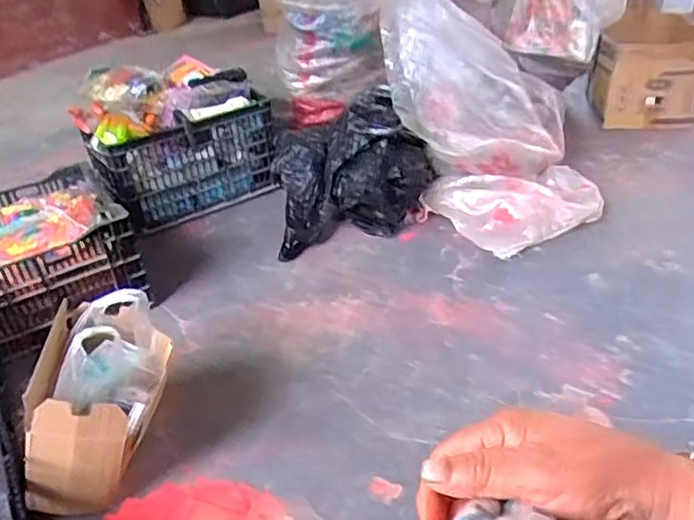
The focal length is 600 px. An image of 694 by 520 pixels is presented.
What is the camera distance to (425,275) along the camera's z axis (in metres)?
1.451

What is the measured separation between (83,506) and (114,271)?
1.775ft

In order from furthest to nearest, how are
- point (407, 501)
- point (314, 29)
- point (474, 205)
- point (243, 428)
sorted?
1. point (314, 29)
2. point (474, 205)
3. point (243, 428)
4. point (407, 501)

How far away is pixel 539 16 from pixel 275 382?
1.729 meters

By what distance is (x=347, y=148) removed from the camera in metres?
1.507

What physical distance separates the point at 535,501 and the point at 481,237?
4.181ft

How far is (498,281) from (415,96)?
0.573 m

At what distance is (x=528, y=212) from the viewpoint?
60.87 inches

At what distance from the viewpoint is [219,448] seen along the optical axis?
40.42 inches

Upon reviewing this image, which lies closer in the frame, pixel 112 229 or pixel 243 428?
pixel 243 428

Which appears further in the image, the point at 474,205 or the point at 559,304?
the point at 474,205

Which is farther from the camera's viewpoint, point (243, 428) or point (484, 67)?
point (484, 67)

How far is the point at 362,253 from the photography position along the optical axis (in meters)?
1.560

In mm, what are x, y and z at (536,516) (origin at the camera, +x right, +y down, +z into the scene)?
(85, 115, 270)

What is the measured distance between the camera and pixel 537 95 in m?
1.921

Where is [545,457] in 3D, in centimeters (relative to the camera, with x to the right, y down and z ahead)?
(9.4, 9.3, 28.4)

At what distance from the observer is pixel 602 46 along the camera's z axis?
213.3 cm

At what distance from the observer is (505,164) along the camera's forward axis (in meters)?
1.599

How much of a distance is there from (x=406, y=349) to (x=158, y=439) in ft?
1.614

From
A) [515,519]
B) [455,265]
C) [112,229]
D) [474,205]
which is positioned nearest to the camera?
[515,519]

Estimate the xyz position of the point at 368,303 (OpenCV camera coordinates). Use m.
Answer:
(0.048, 0.097, 1.357)

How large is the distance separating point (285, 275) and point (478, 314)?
0.486 meters

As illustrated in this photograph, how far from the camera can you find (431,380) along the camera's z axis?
3.707ft
